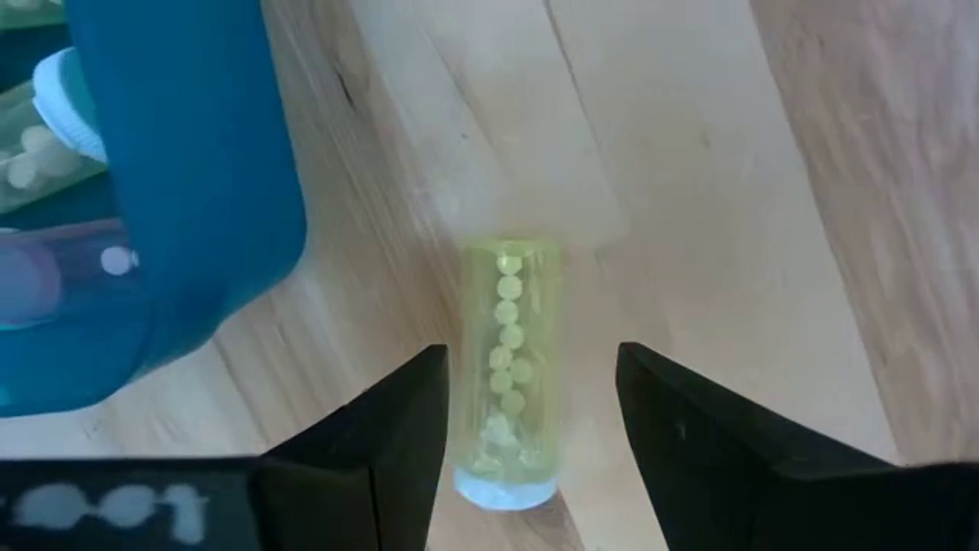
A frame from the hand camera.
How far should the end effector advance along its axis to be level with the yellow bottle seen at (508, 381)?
about 0.016 m
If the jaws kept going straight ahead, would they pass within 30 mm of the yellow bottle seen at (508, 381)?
yes
